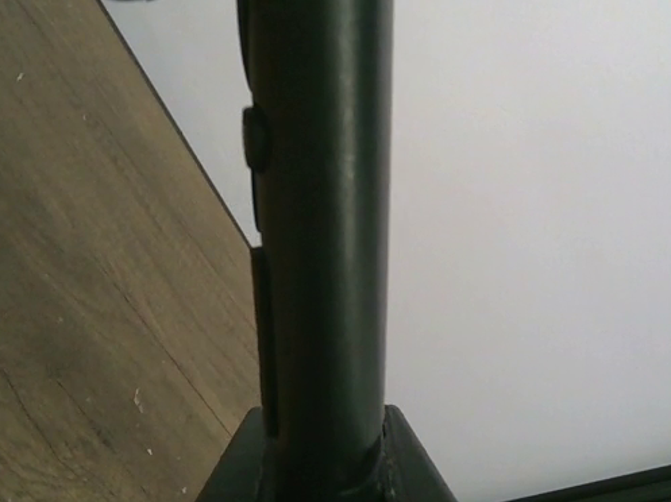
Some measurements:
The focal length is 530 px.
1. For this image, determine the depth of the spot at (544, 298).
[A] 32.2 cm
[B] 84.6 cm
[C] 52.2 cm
C
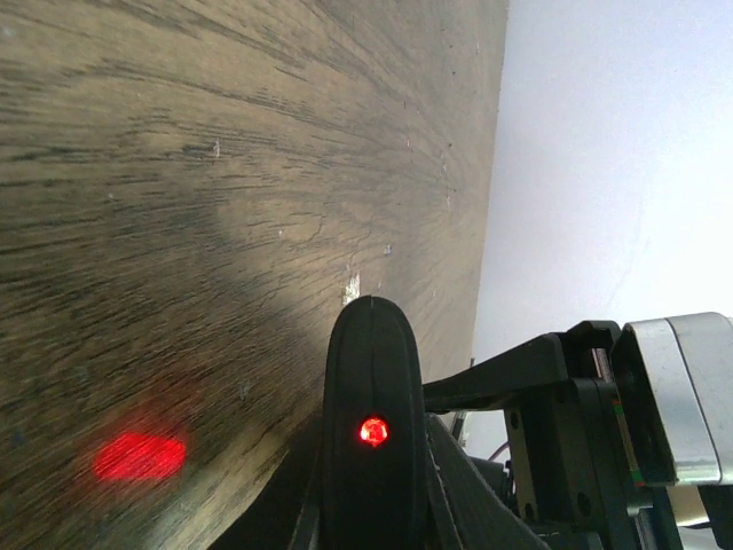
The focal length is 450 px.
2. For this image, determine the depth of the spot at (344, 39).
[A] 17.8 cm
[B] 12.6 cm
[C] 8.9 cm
B
